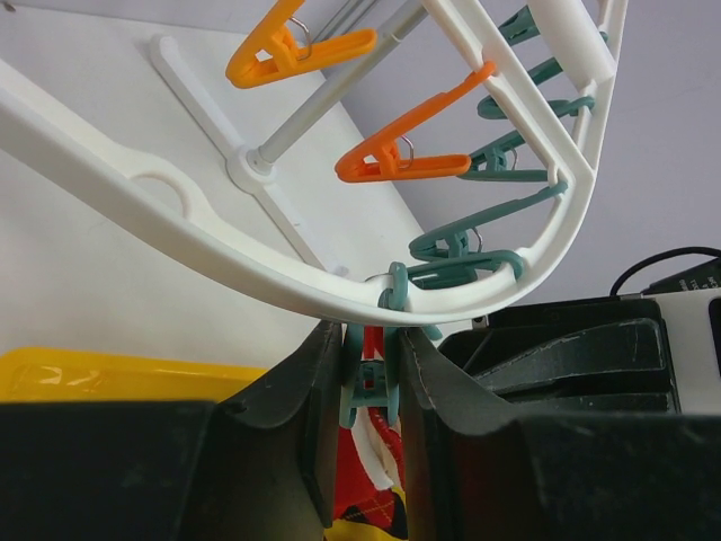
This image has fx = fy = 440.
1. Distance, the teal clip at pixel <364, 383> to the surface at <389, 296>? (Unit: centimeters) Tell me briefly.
roughly 3 cm
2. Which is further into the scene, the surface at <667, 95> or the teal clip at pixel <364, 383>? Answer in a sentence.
The surface at <667, 95> is farther.
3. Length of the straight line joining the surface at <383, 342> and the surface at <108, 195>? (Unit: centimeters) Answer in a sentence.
It's about 7 cm.
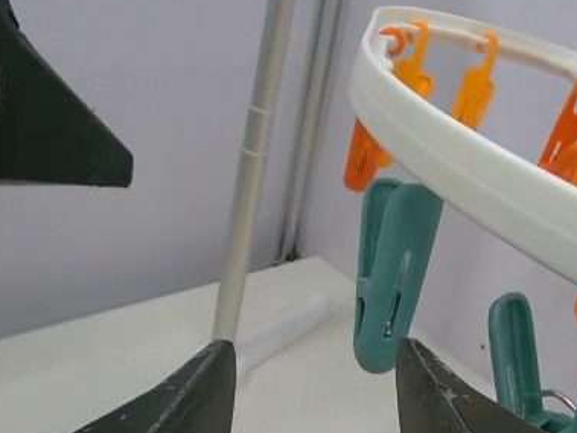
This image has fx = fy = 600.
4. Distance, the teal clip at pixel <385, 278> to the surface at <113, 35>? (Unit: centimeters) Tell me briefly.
roughly 54 cm
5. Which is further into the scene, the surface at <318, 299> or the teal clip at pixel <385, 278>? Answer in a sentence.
The surface at <318, 299> is farther.
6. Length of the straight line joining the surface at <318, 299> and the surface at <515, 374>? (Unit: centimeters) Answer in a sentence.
It's about 61 cm.
